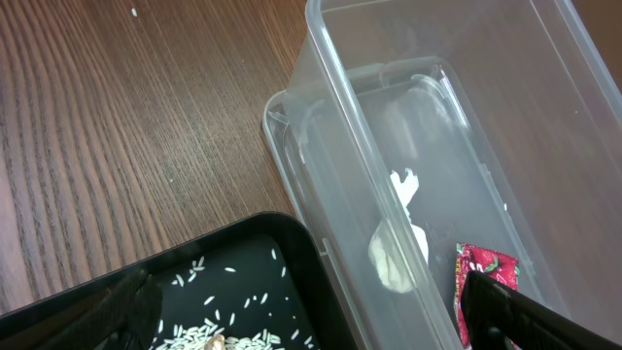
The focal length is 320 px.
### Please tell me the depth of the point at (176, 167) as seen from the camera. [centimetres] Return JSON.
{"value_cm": 20.5}

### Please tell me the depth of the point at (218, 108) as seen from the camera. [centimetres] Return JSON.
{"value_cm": 22.4}

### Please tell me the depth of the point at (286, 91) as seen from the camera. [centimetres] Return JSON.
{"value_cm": 23.1}

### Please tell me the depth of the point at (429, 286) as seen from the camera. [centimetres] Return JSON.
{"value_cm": 12.6}

